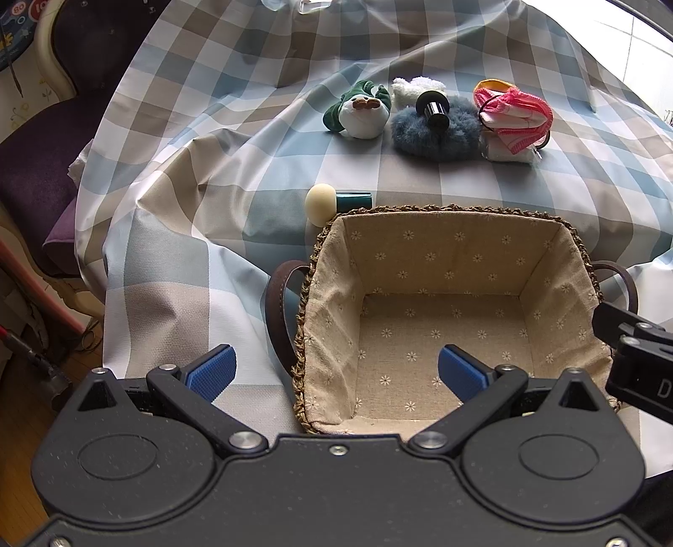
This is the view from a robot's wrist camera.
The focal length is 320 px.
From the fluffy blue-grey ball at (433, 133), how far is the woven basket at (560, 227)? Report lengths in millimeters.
They're about 156 millimeters apart.
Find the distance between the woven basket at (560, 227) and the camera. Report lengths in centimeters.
It's about 23.1 centimeters away.
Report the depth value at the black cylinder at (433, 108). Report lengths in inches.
I'd say 11.1 inches.
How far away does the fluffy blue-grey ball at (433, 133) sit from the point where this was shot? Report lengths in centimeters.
Its depth is about 28.7 centimeters.
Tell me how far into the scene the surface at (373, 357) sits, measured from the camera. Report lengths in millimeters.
I'd estimate 276 millimeters.
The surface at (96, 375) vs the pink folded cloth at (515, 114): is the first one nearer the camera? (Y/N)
Y
